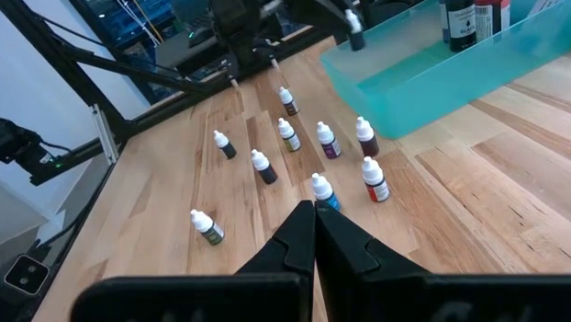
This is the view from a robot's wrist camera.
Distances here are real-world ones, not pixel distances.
The straight-line distance between the point at 18,50 and the point at 544,223 is 301.8 centimeters.
Between the point at 212,94 and the point at 400,59, the distance is 45.4 centimeters.
Depth-wise, of the point at 18,50 and the point at 90,238, the nearer is the point at 90,238.
Comparing how far the point at 400,59 and the point at 230,217 are from the camera, the farther is the point at 400,59.
The estimated depth of the point at 470,259 from the camera is 21.4 centimeters.
